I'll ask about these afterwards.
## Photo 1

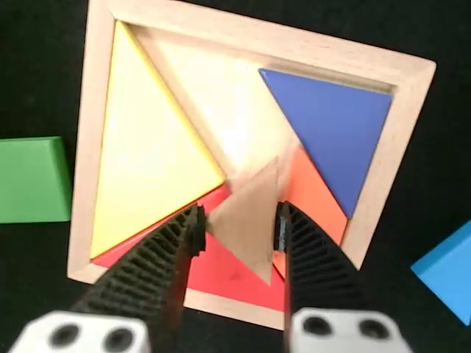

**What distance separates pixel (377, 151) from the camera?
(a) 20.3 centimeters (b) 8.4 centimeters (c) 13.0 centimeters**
c

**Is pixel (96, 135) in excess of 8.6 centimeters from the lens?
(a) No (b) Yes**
b

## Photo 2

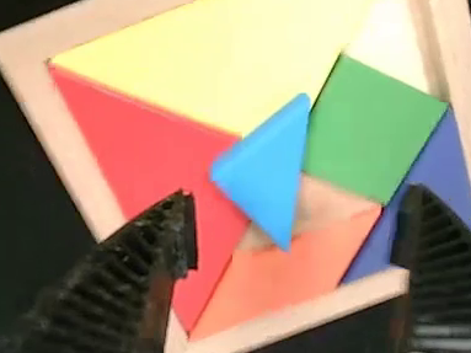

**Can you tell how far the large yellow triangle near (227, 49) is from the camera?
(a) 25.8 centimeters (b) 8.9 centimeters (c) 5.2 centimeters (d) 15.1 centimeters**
d

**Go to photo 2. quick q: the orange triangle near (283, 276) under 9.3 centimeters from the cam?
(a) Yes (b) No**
b

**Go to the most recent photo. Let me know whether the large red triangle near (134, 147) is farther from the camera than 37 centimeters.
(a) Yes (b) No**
b

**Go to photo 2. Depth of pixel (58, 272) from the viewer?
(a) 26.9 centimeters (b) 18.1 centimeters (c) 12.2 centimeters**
b

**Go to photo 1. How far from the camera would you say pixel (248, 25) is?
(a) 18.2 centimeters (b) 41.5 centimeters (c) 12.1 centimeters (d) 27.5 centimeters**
c

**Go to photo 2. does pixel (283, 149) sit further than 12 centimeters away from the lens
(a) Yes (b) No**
a

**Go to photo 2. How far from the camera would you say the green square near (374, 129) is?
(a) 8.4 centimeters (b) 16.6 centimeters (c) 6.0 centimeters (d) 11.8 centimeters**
b

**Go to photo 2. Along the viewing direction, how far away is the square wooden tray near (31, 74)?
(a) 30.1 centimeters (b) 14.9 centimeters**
b

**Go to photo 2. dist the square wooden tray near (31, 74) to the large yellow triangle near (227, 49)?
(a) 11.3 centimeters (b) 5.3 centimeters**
b

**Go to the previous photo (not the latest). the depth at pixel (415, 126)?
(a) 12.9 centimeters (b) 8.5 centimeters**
a

